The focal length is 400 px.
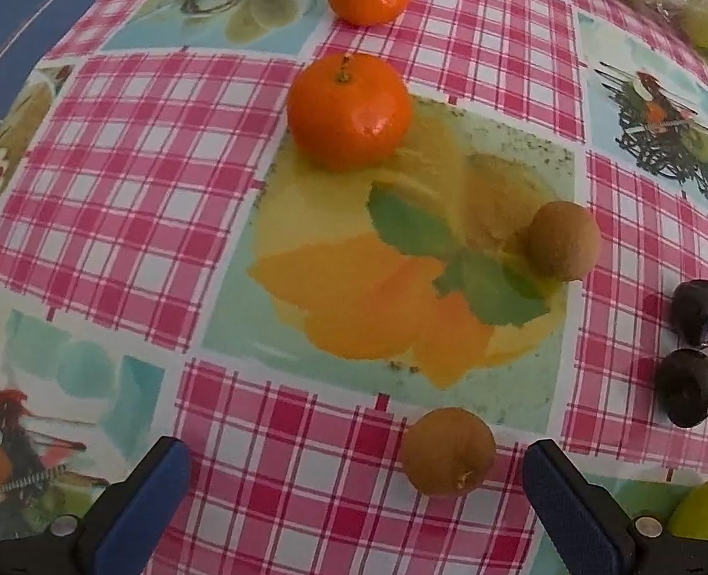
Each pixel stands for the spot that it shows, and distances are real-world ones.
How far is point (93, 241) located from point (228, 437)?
0.09 metres

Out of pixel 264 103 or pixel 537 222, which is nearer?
pixel 537 222

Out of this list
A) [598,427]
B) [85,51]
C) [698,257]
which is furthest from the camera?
[85,51]

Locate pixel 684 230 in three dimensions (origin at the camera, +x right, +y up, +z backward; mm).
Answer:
(148, 30, -135)

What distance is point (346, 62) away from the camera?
107 mm

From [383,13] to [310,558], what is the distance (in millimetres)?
203

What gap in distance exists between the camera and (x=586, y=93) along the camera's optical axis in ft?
0.50

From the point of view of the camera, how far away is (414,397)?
113mm

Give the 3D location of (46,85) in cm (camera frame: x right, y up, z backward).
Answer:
(-16.2, 11.2, -14.7)

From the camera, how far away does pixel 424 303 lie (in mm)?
121

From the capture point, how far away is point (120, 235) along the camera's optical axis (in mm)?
124

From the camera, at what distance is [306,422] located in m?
0.11

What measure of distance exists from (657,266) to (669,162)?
6.4 centimetres

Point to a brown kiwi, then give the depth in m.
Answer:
(448, 450), 0.091 m

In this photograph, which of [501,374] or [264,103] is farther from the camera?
[264,103]

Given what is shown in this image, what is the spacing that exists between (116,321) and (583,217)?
0.15m

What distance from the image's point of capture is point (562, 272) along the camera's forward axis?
114mm

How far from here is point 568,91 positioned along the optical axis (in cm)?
15.1
